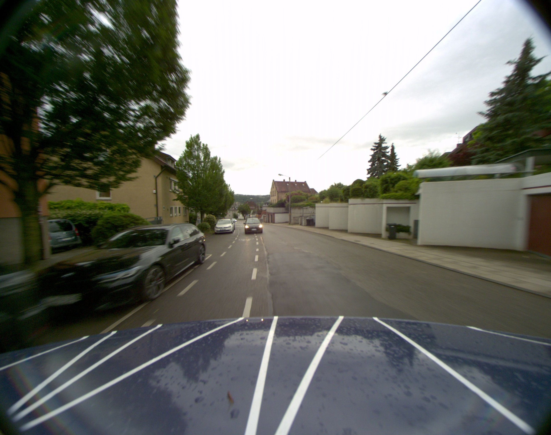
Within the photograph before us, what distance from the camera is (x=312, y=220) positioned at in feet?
86.0

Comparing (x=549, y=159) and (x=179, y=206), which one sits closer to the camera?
(x=549, y=159)

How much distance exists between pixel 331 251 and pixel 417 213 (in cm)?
626

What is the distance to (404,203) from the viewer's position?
11039mm

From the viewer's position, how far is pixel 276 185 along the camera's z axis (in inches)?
2573

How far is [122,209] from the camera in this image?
13122 millimetres

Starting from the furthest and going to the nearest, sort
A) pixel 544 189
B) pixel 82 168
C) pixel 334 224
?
pixel 334 224 → pixel 544 189 → pixel 82 168

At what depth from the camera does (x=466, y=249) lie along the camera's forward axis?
7.95m

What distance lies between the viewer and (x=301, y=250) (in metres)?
8.74

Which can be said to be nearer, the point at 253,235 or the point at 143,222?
the point at 143,222

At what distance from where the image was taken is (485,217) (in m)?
7.76

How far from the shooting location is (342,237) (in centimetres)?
1256

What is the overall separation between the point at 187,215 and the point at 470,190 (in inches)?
1101

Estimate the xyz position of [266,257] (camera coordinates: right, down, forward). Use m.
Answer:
(-0.41, 1.55, 7.88)

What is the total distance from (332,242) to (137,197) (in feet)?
57.0

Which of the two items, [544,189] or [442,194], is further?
[442,194]

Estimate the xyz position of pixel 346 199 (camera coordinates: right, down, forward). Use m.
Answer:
(6.99, -1.97, 19.27)

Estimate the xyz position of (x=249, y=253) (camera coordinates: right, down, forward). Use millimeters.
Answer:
(-1266, 1561, 8983)

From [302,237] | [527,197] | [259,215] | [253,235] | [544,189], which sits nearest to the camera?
[544,189]

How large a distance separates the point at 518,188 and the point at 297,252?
8.66 m

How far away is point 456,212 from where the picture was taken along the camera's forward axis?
8165mm

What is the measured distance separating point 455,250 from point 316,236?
23.6ft

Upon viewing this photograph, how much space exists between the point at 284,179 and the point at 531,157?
62.3 metres
